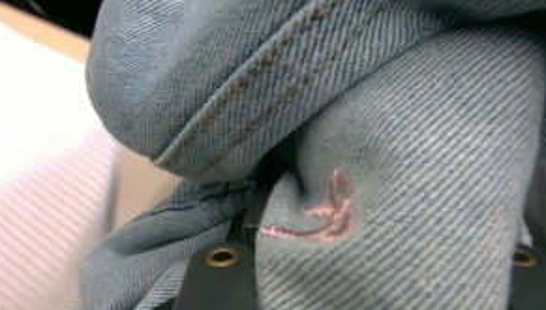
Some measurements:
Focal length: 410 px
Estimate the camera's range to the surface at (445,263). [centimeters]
About 6 centimeters.

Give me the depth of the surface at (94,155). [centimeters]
It's roughly 45 centimeters from the lens.

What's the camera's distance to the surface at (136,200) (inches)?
Close to 17 inches.

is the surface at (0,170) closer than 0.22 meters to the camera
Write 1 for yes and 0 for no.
0

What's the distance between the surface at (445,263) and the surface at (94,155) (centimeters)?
Close to 44 centimeters.

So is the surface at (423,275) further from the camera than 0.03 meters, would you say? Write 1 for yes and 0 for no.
1

